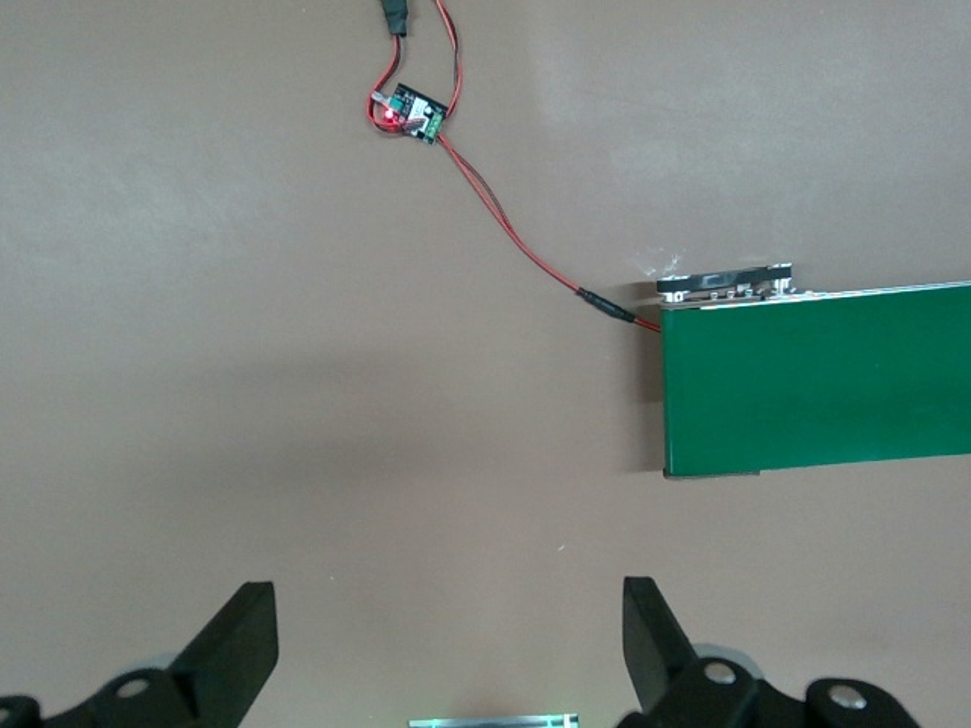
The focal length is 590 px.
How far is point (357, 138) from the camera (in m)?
0.53
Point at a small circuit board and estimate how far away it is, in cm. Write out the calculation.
Location: (419, 112)
Edges: (388, 100), (439, 126)
Apparent size = sqrt((439 - 388)^2 + (126 - 100)^2) = 57 px
Actual size: about 5.0 cm
Distance = focal length * actual size / apparent size = 590 * 5.0 / 57 = 51.8 cm
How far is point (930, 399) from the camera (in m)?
0.49
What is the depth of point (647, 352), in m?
0.57
